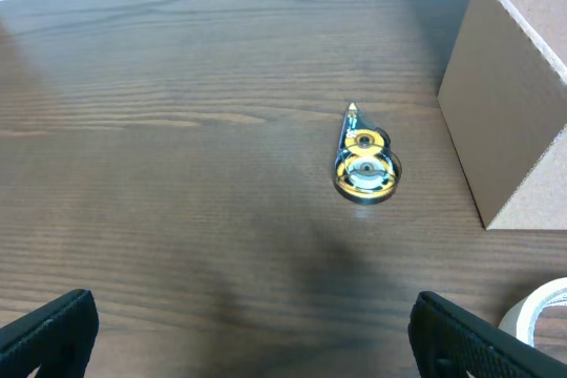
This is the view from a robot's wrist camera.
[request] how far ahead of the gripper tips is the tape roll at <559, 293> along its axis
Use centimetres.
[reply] 5.8
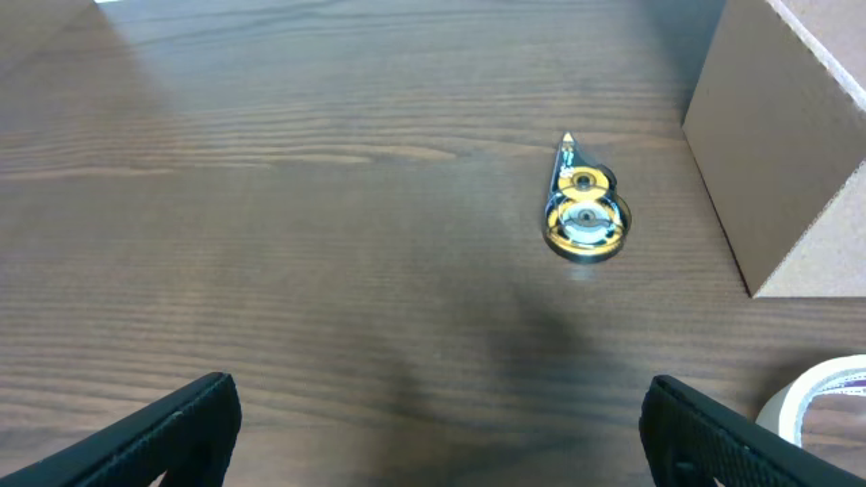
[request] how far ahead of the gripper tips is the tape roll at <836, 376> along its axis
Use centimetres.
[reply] 5.8
